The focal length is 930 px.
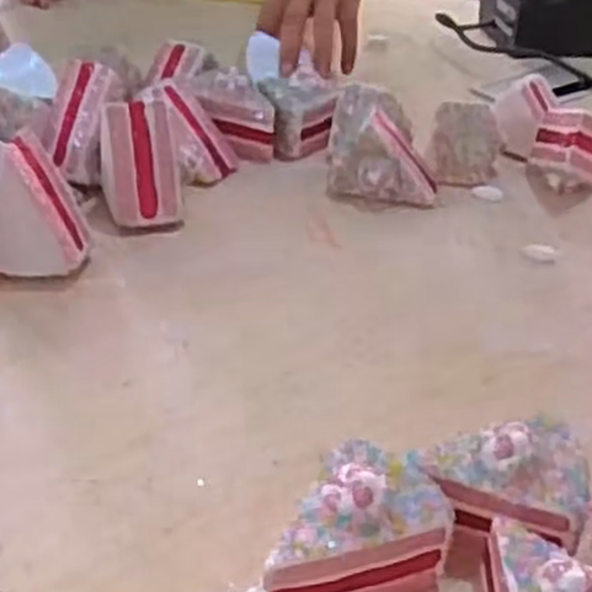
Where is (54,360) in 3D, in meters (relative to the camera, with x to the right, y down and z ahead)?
(-0.142, 0.038, 0.558)

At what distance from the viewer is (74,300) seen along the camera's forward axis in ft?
2.003

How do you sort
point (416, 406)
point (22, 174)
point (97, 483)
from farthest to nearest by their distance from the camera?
1. point (22, 174)
2. point (416, 406)
3. point (97, 483)

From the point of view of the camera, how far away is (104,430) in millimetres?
504

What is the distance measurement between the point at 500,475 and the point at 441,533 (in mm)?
40

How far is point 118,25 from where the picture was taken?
108.7 centimetres

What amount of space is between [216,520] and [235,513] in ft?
0.034

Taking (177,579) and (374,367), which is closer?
(177,579)

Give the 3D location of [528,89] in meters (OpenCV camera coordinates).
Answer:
(0.203, -0.180, 0.816)

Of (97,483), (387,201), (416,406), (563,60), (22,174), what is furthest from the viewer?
(563,60)

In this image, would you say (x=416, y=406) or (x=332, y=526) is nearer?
(x=332, y=526)

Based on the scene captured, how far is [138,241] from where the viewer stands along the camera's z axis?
0.680 meters

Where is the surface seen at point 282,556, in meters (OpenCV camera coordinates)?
(-0.006, 0.107, 0.380)

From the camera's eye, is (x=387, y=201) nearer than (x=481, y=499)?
No

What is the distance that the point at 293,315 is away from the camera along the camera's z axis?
1.994ft

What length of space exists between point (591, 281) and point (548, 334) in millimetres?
87

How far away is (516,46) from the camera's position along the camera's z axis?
1.052 metres

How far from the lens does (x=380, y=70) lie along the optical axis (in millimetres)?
1062

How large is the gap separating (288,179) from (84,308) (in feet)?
0.796

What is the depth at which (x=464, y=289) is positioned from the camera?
0.646 meters

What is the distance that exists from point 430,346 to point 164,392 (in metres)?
0.170

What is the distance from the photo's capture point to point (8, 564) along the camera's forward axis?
42.5 cm

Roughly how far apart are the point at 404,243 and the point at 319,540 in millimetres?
355
